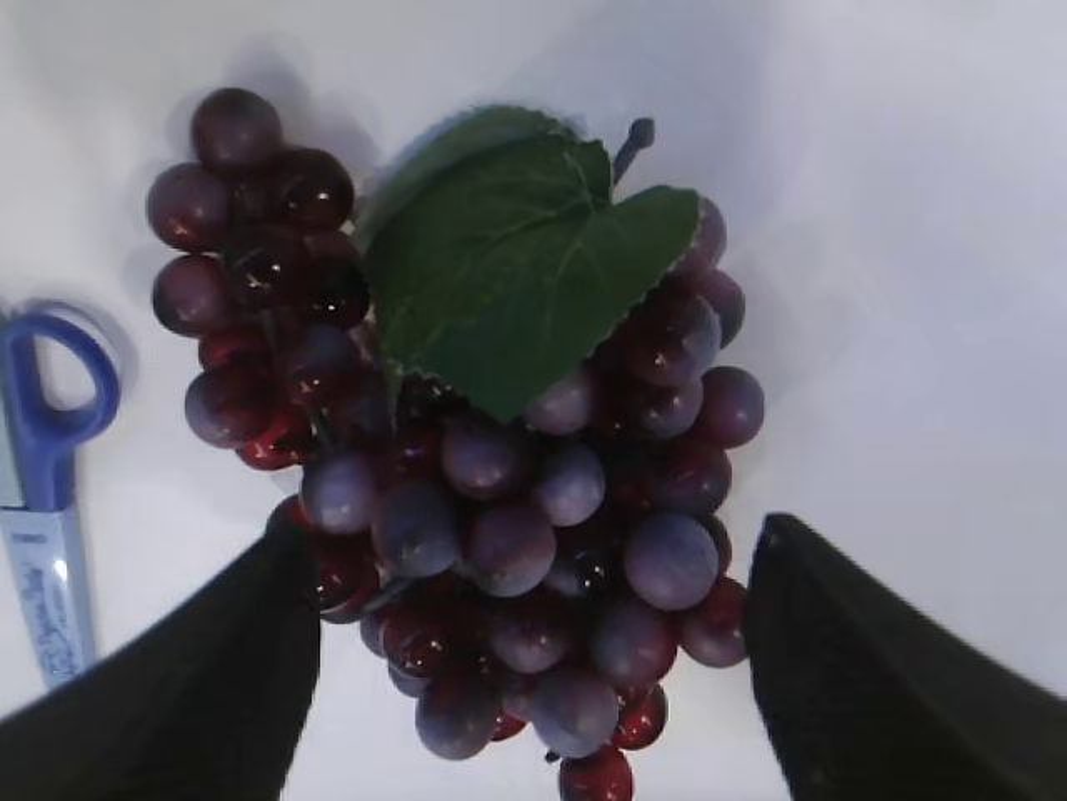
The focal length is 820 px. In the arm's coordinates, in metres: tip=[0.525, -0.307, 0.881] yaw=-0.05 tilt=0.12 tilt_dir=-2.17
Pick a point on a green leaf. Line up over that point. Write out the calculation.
Green leaf: pixel (509, 267)
Spot straight below the gripper: (537, 401)
Offset right in the picture ≈ -0.005 m
Offset up in the picture ≈ 0.026 m
Picture right, in the arm's axes = (cos(yaw), sin(yaw)) = (cos(-0.05), sin(-0.05)) = (0.999, -0.050)
Picture up, in the arm's axes = (-sin(yaw), cos(yaw)) = (0.050, 0.999)
Move = offset right × picture right + offset up × picture up = -0.005 × (0.999, -0.050) + 0.026 × (0.050, 0.999) = (-0.004, 0.026) m
New position = tip + move = (0.525, -0.307) + (-0.004, 0.026) = (0.521, -0.281) m
Distance to move = √((-0.004)² + 0.026²) = 0.026 m
Lined up already (within 0.02 m)? 0.026 ≥ 0.02, so no
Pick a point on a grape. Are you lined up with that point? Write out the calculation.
Grape: pixel (669, 558)
Spot straight below the gripper: (537, 401)
Offset right in the picture ≈ 0.027 m
Offset up in the picture ≈ -0.030 m
Picture right, in the arm's axes = (cos(yaw), sin(yaw)) = (cos(-0.05), sin(-0.05)) = (0.999, -0.050)
Picture up, in the arm's axes = (-sin(yaw), cos(yaw)) = (0.050, 0.999)
Move = offset right × picture right + offset up × picture up = 0.027 × (0.999, -0.050) + (-0.030) × (0.050, 0.999) = (0.025, -0.031) m
New position = tip + move = (0.525, -0.307) + (0.025, -0.031) = (0.550, -0.338) m
Distance to move = √(0.025² + (-0.031)²) = 0.040 m
Lined up (within 0.02 m)? 0.040 ≥ 0.02, so no
